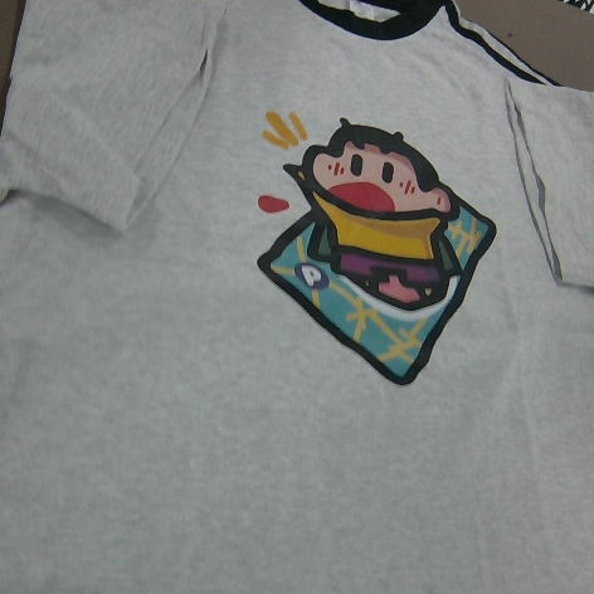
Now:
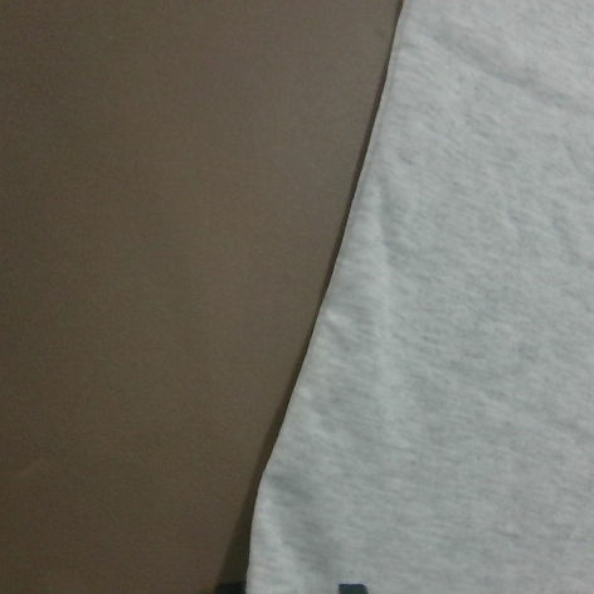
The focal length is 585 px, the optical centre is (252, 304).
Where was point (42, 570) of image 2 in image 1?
out of view
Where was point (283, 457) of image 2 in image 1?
out of view
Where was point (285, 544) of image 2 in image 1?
out of view
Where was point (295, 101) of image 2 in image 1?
out of view
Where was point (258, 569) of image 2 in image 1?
out of view
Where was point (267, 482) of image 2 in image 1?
out of view
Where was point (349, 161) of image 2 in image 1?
out of view
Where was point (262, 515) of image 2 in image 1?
out of view
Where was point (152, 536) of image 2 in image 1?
out of view
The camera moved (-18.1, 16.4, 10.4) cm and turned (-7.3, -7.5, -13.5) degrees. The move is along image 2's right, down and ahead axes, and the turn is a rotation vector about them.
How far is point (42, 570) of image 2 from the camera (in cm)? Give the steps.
Match in image 1: out of view, so can't triangulate
Depth ~ 14.1 cm
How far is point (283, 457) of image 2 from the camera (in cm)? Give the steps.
Match in image 1: out of view, so can't triangulate
Depth ~ 16.2 cm
